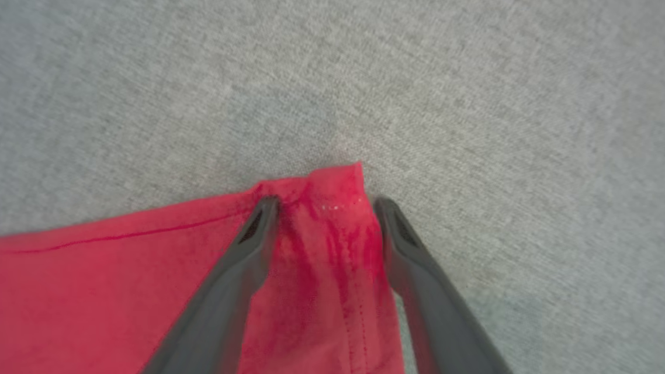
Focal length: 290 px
Work out how far the spot at (x=359, y=43) is from the camera's viewpoint. Reply in plain English.
About 87 millimetres from the camera.
Where along the depth axis is the spot at (x=416, y=101), counting from the camera? Reply in plain English.
I'd say 91 millimetres.
What's the camera depth reading for the spot at (x=113, y=209)? Reply in plain English.
Looks like 88 millimetres.
Is the spot at (x=248, y=182) nearer than 190 millimetres to the camera or not? (yes/no)
yes
